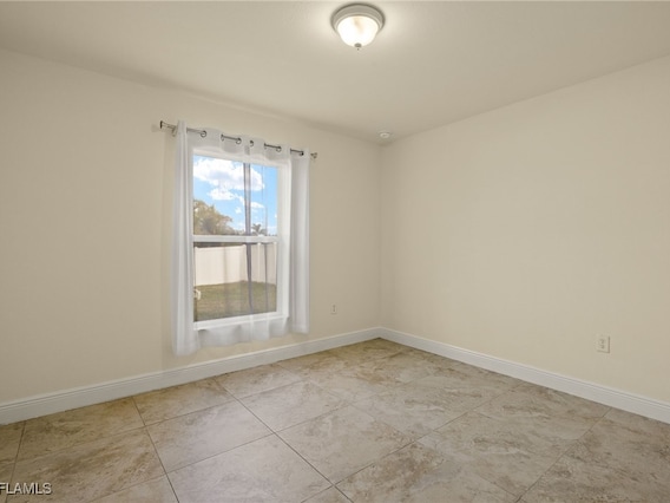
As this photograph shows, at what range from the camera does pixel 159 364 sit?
2910 millimetres

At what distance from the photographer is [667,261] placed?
2261 millimetres

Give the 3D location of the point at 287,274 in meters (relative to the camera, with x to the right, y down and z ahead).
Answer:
(-0.47, 0.23, 3.54)

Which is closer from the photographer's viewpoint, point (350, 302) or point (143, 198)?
point (143, 198)

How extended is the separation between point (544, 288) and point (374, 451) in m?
1.95

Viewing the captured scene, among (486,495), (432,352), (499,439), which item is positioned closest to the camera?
(486,495)

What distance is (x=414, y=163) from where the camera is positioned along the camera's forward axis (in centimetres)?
399

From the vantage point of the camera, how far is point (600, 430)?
216cm

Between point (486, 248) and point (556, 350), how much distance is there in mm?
1030

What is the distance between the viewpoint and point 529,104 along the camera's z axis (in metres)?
2.96

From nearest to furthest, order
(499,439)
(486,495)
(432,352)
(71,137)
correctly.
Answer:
(486,495) → (499,439) → (71,137) → (432,352)

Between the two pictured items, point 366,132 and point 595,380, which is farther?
point 366,132

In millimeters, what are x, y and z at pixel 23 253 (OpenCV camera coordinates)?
(-2062, 12, 2417)

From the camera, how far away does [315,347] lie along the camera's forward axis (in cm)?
382

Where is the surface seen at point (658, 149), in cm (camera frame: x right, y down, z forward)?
(218, -68, 229)

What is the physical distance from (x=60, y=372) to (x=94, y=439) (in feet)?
2.18

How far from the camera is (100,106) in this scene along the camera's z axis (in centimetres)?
266

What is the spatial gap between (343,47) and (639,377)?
300 centimetres

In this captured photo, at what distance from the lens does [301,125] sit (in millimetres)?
3678

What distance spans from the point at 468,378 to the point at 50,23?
3824mm

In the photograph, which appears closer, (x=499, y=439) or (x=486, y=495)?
(x=486, y=495)

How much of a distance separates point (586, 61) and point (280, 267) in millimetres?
2955

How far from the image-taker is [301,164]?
363 cm
